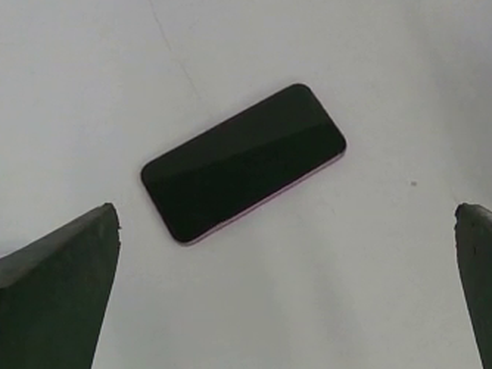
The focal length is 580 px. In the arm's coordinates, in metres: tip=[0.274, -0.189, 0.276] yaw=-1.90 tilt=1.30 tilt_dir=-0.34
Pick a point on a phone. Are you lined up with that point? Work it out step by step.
Phone: pixel (209, 181)
Spot straight below the gripper: (275, 335)
Error right in the image: about -0.049 m
Error up in the image: about 0.108 m
Image right, in the arm's axes = (cos(yaw), sin(yaw)) = (cos(-1.90), sin(-1.90)) = (-0.323, -0.946)
Image up, in the arm's axes = (-sin(yaw), cos(yaw)) = (0.946, -0.323)
Move = error right * image right + error up * image up = -0.049 * (-0.323, -0.946) + 0.108 * (0.946, -0.323) = (0.118, 0.011) m
New position = tip + move = (0.274, -0.189) + (0.118, 0.011) = (0.392, -0.178) m
Length of the move = sqrt(0.118^2 + 0.011^2) = 0.119 m
Lined up (within 0.02 m)? 0.119 >= 0.02, so no
